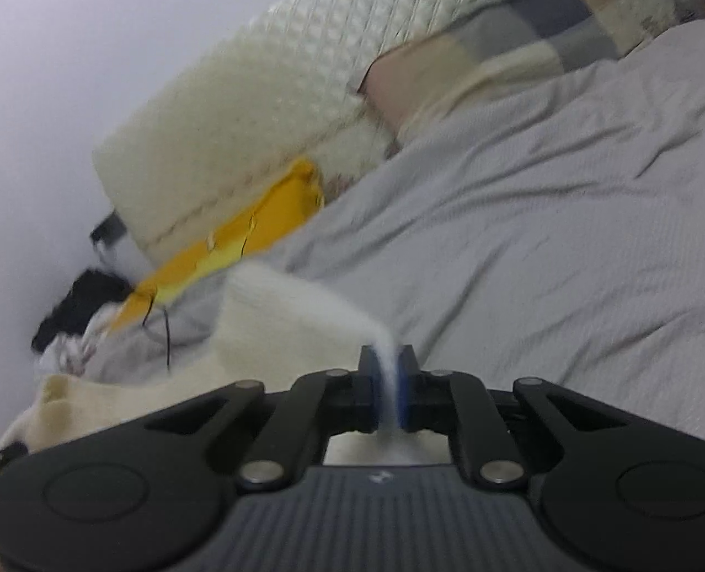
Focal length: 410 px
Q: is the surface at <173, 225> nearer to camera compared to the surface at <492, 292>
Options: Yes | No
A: No
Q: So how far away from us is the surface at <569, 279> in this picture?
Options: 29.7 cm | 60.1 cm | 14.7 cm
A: 29.7 cm
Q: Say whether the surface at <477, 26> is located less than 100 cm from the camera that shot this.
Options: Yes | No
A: Yes
